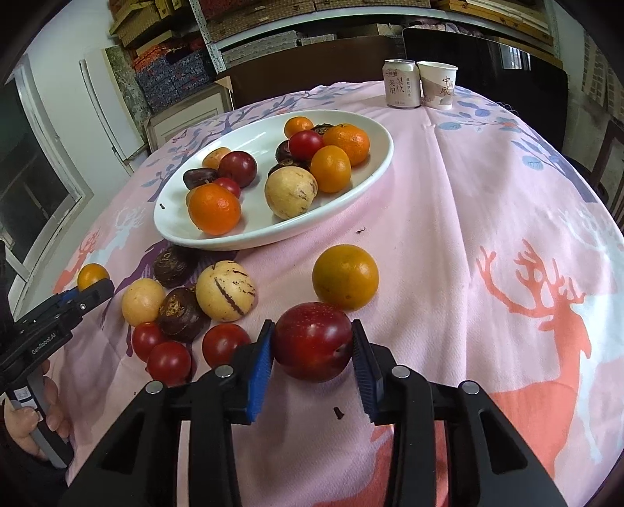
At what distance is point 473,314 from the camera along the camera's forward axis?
0.380 ft

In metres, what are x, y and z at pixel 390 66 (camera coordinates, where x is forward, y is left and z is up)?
(0.281, -0.129, 0.333)

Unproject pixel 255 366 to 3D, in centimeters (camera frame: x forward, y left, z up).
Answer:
(7.9, 2.1, -3.6)

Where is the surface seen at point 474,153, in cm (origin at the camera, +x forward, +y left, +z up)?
(20.6, -18.3, 12.7)

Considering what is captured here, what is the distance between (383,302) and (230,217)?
0.424 ft

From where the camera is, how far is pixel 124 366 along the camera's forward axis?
0.145 metres

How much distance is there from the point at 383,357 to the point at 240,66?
4.471ft

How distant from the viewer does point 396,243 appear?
0.163m

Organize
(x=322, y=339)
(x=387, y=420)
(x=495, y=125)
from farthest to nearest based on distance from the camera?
(x=495, y=125) > (x=322, y=339) > (x=387, y=420)

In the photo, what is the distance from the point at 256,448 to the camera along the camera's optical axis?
0.323 feet

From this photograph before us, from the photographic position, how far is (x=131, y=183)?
411mm

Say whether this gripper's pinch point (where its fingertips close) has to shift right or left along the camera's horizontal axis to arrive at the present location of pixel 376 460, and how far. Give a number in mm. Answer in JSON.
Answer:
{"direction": "right", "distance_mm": 29}

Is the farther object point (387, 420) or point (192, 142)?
point (192, 142)

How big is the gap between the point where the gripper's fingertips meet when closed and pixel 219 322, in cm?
7.0

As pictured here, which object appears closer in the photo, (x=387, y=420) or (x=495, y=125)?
(x=387, y=420)

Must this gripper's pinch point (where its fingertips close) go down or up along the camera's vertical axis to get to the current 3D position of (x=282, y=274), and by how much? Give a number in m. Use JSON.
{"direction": "up", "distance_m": 0.031}

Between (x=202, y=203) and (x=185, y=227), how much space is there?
5.8 centimetres

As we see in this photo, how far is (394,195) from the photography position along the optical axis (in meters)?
0.195

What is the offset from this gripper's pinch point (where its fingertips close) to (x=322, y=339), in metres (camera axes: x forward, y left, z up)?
(-0.031, -0.003, 0.006)

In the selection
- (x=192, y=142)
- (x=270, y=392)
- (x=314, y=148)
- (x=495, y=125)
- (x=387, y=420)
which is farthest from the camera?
(x=192, y=142)

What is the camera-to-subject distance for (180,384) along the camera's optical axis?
0.123m

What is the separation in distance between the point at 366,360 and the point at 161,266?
0.180m

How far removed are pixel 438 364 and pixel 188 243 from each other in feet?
0.575

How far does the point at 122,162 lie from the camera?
1005mm

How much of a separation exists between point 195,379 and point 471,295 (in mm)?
182

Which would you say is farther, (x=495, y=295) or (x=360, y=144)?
(x=360, y=144)

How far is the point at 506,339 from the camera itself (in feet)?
0.330
